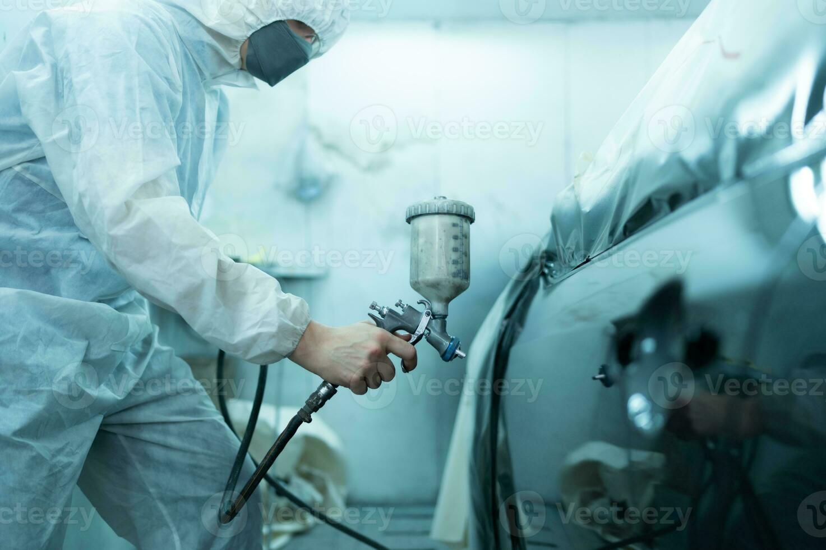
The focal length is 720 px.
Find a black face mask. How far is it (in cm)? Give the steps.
Pixel: (276, 53)
Edge pixels: (247, 66), (304, 40)
Apparent size = √((304 - 247)² + (66 - 40)²) = 63 px
Real size ≈ 10.0 cm
Distance from the camera = focal length × real size / apparent size = 720 × 10.0 / 63 = 114.3 cm
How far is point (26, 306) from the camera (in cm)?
93.3
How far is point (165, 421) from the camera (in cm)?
110.4
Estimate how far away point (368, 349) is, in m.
0.91
